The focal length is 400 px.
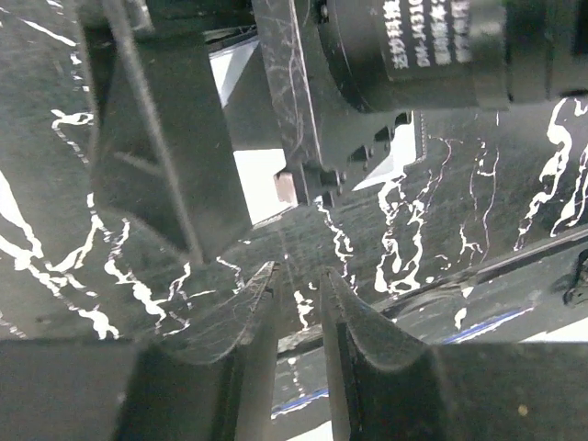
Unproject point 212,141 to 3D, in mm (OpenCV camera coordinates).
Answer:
(-20, -19, 97)

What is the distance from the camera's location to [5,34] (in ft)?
0.536

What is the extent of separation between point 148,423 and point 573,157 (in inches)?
13.98

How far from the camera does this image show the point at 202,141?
0.094 m

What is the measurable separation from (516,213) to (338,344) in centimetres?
29.2

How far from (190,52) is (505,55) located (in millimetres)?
65

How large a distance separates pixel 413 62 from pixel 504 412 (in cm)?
7.3

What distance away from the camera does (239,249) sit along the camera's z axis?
0.256 meters

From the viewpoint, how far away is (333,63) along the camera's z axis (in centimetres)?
9.2

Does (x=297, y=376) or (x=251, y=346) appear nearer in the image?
(x=251, y=346)

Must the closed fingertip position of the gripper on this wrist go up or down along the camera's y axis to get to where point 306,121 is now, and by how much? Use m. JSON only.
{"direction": "up", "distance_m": 0.042}

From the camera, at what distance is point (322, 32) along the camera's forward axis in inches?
3.46

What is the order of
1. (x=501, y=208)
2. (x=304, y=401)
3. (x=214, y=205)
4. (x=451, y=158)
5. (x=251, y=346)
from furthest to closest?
(x=304, y=401) → (x=501, y=208) → (x=451, y=158) → (x=214, y=205) → (x=251, y=346)

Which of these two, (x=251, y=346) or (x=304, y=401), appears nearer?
(x=251, y=346)

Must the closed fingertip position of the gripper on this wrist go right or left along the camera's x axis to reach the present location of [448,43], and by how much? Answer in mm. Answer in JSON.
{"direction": "right", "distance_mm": 29}

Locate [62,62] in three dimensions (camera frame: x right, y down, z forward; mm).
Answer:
(-100, -68, 175)

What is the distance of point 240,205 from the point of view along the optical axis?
10.7cm

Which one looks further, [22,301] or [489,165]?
[489,165]

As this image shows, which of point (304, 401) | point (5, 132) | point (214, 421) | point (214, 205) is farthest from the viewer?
point (304, 401)

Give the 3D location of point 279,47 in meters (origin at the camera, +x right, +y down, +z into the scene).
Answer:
(-0.003, -0.037, 0.085)

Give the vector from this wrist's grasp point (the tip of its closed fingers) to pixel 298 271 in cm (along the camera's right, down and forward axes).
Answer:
(0.1, 1.7, 13.1)

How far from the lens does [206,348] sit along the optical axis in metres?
0.071

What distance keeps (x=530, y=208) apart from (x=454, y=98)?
277 millimetres

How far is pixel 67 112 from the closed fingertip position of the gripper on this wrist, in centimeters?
13.2

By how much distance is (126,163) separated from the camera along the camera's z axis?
12.5 cm

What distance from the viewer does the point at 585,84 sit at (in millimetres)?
75
